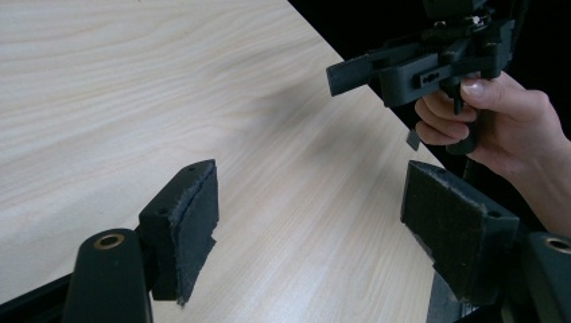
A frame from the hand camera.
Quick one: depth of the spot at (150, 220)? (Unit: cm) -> around 6.6 cm
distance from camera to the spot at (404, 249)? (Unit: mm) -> around 291 mm
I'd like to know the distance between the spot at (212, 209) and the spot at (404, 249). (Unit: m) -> around 0.256 m
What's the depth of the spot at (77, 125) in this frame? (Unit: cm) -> around 18.3 cm
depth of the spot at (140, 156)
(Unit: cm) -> around 19.5 cm
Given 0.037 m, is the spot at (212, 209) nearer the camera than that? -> nope
